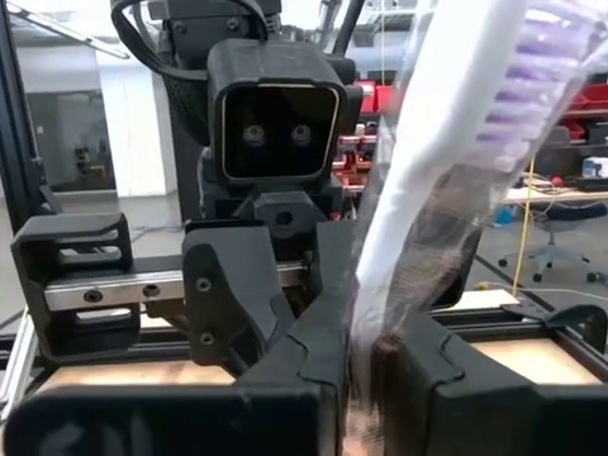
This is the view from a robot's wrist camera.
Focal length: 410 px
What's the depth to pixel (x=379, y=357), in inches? Estimated at 3.0 in.
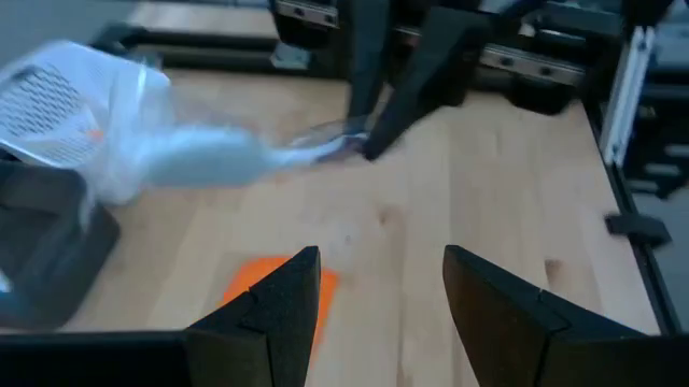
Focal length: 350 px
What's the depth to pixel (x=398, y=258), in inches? Estimated at 13.9 in.
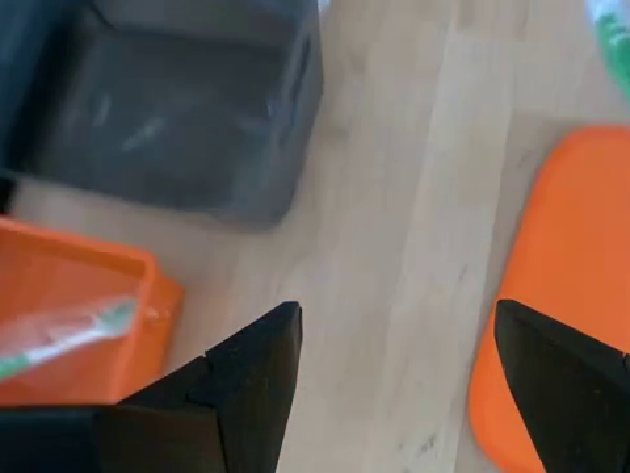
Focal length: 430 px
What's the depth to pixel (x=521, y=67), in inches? Estimated at 9.7 in.
